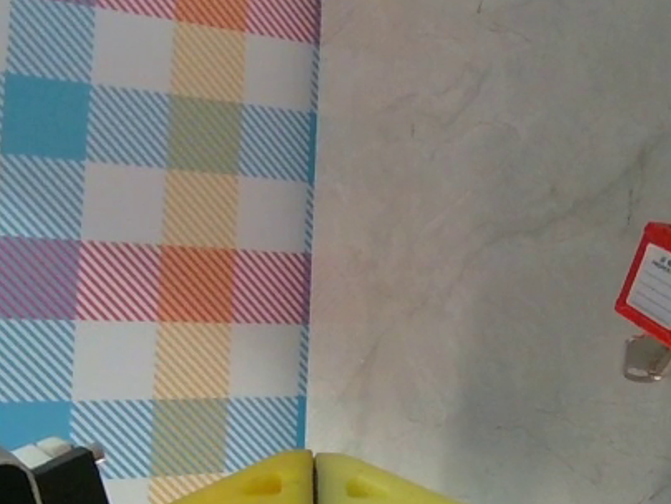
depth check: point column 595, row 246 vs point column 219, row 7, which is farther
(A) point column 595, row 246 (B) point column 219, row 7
B
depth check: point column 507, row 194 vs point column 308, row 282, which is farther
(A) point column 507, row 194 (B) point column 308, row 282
B
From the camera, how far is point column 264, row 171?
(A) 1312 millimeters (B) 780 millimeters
B
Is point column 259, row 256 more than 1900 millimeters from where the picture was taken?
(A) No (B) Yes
A
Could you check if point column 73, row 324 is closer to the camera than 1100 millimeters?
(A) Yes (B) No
A
